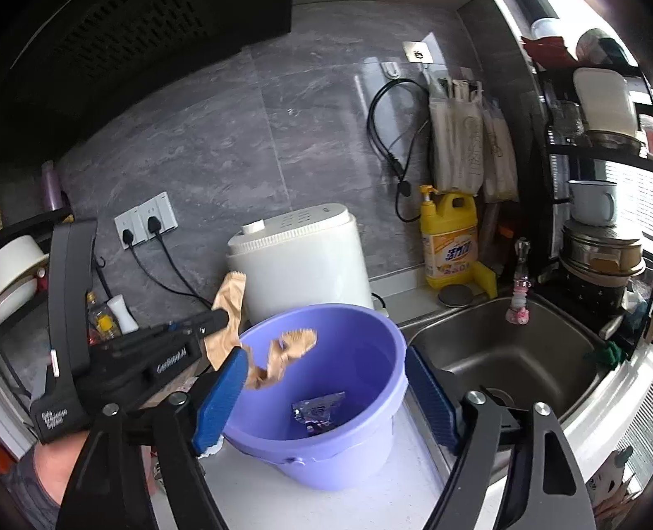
What depth does the camera see the point at (274,88) at? 17.1 in
how much behind the point at (154,377) is the point at (337,364) 8.8 in
how much deeper in the frame is the point at (516,283) than the point at (229,381) 10.4 in
What is the Euclidean distance between the point at (516,283) and the point at (408,341)? 9.2 in
Estimate the camera's range to the point at (408,341). 17.6 in
At what distance from the camera does the point at (374,491) appear? 7.8 in
